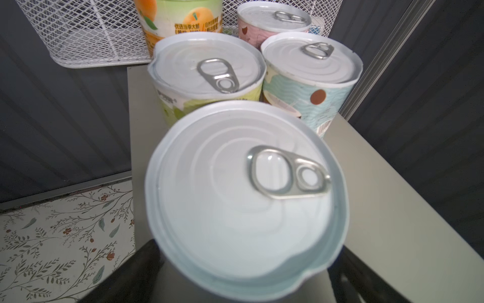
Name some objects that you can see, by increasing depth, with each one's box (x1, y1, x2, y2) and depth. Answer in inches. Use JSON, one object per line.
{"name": "orange fruit can", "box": [134, 0, 223, 56], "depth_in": 5.1}
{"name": "pink can", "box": [237, 1, 312, 49], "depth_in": 6.2}
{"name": "white wire basket", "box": [16, 0, 343, 68], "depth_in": 7.0}

